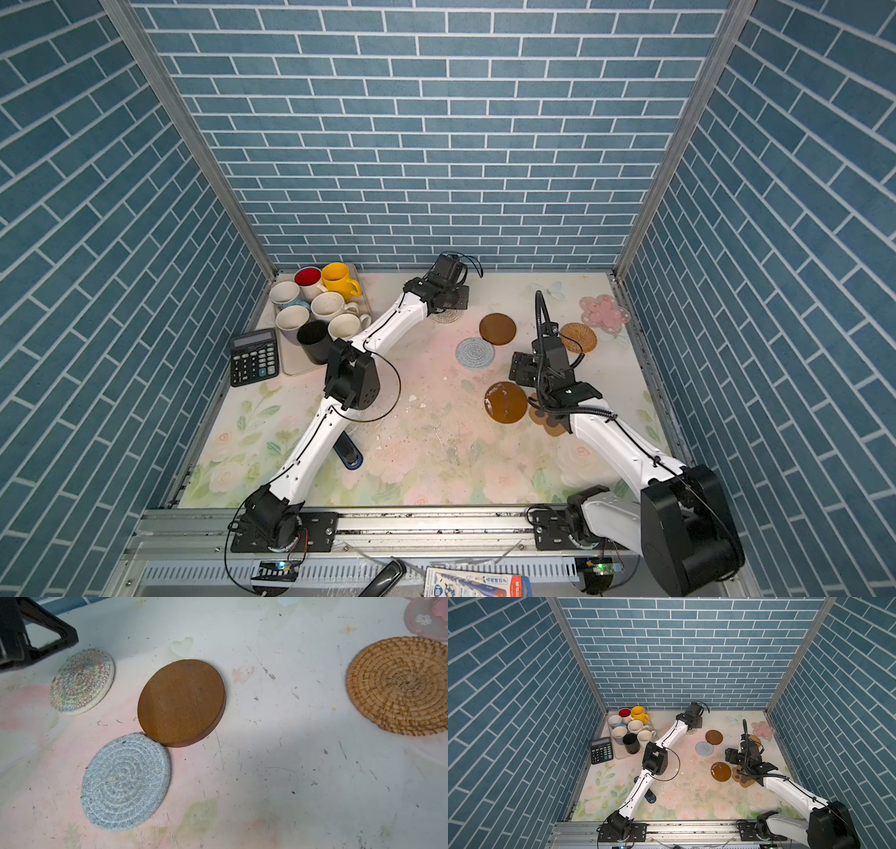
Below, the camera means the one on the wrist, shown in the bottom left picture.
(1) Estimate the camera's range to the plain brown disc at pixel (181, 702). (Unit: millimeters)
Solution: about 264 mm
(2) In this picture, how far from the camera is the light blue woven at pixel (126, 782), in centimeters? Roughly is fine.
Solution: about 25 cm
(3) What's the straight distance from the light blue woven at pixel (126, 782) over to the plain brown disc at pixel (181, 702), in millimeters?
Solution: about 106 mm
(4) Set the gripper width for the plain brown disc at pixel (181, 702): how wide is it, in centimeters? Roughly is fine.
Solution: about 11 cm
